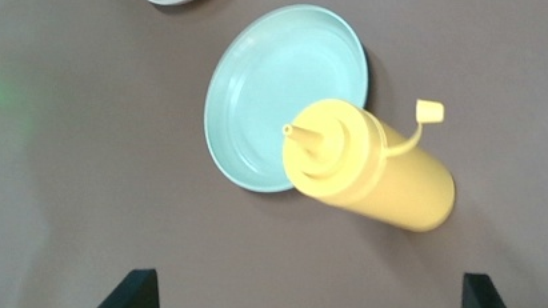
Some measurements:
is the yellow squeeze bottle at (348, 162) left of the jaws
No.

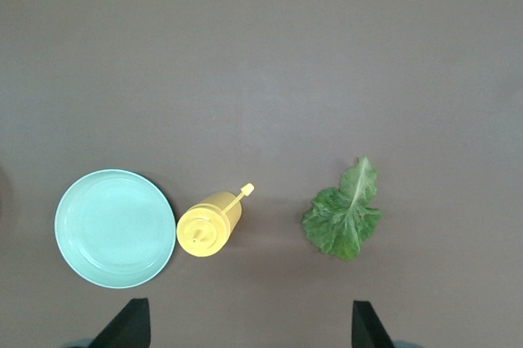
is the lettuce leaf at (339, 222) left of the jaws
No.

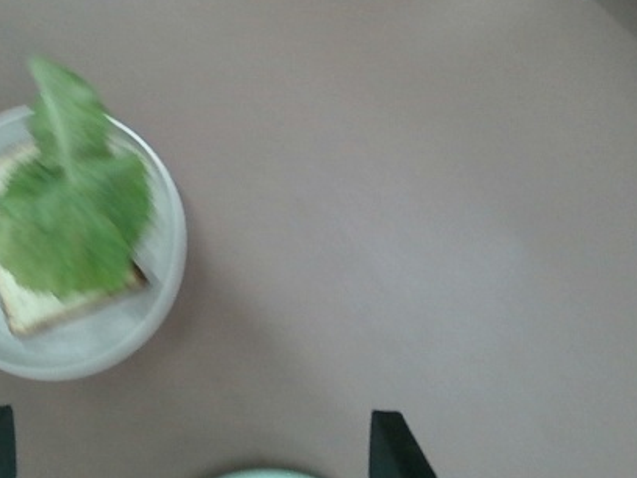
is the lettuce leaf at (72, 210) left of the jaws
Yes.

